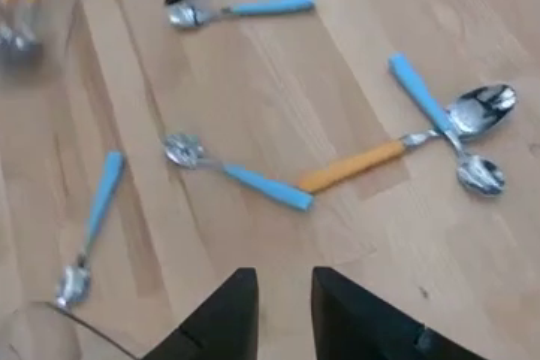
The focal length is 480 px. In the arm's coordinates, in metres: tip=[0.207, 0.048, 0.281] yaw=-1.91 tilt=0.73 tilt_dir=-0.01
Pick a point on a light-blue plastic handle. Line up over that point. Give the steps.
Light-blue plastic handle: at (284, 193)
Going straight down, the gripper lands at: (355, 343)
Error right in the image ≈ -0.052 m
Error up in the image ≈ 0.128 m
Image right, in the arm's axes = (cos(yaw), sin(yaw)) = (cos(-1.91), sin(-1.91)) = (-0.333, -0.943)
Image up, in the arm's axes = (-sin(yaw), cos(yaw)) = (0.943, -0.333)
Move = error right * image right + error up * image up = -0.052 * (-0.333, -0.943) + 0.128 * (0.943, -0.333) = (0.138, 0.006) m
Target = tip + move = (0.207, 0.048) + (0.138, 0.006) = (0.345, 0.054) m
Length of the move = sqrt(0.138^2 + 0.006^2) = 0.138 m
Already lined up (within 0.02 m)? 0.138 >= 0.02, so no
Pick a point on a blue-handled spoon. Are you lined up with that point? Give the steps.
Blue-handled spoon: at (181, 145)
Going straight down, the gripper lands at: (355, 343)
Error right in the image ≈ -0.150 m
Error up in the image ≈ 0.187 m
Image right, in the arm's axes = (cos(yaw), sin(yaw)) = (cos(-1.91), sin(-1.91)) = (-0.333, -0.943)
Image up, in the arm's axes = (-sin(yaw), cos(yaw)) = (0.943, -0.333)
Move = error right * image right + error up * image up = -0.150 * (-0.333, -0.943) + 0.187 * (0.943, -0.333) = (0.226, 0.079) m
Target = tip + move = (0.207, 0.048) + (0.226, 0.079) = (0.433, 0.127) m
Length of the move = sqrt(0.226^2 + 0.079^2) = 0.239 m
Lined up (within 0.02 m)? 0.239 >= 0.02, so no
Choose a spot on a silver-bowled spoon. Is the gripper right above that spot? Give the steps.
Silver-bowled spoon: at (480, 177)
Going straight down, the gripper lands at: (355, 343)
Error right in the image ≈ 0.108 m
Error up in the image ≈ 0.126 m
Image right, in the arm's axes = (cos(yaw), sin(yaw)) = (cos(-1.91), sin(-1.91)) = (-0.333, -0.943)
Image up, in the arm's axes = (-sin(yaw), cos(yaw)) = (0.943, -0.333)
Move = error right * image right + error up * image up = 0.108 * (-0.333, -0.943) + 0.126 * (0.943, -0.333) = (0.083, -0.144) m
Target = tip + move = (0.207, 0.048) + (0.083, -0.144) = (0.290, -0.096) m
Length of the move = sqrt(0.083^2 + (-0.144)^2) = 0.166 m
Lined up (within 0.02 m)? 0.166 >= 0.02, so no
